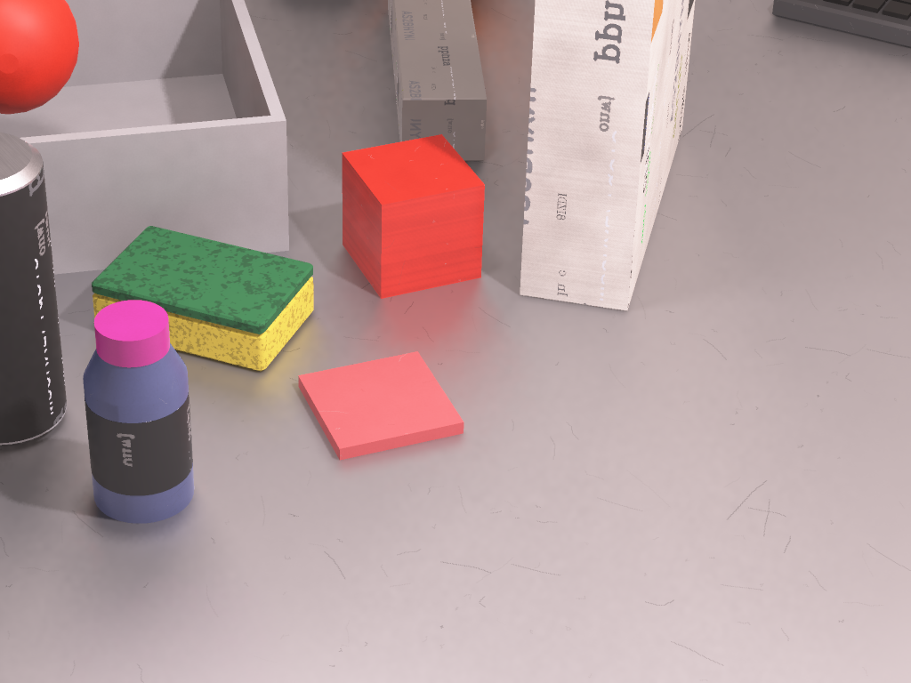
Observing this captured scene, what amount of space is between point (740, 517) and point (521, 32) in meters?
0.470

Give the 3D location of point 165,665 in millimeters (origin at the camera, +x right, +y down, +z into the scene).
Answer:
(-113, 126, 812)

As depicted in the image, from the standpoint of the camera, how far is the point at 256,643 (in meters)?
0.823

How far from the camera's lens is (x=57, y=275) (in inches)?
40.89

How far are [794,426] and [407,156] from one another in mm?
238

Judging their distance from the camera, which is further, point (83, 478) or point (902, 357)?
point (902, 357)

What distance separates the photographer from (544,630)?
83.4 cm

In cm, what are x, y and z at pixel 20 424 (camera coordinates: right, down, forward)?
(-19.1, 3.6, 91.4)

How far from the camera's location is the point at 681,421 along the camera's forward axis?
95.2 cm

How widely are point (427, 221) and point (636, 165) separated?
0.108 m

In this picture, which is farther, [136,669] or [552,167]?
[552,167]

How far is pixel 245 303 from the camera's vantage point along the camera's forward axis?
3.190 ft

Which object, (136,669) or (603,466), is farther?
(603,466)

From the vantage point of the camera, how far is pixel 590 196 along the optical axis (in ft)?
3.260

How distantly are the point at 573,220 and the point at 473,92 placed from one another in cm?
15.3

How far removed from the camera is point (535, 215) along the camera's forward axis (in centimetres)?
100.6

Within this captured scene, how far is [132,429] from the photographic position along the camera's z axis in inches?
33.60
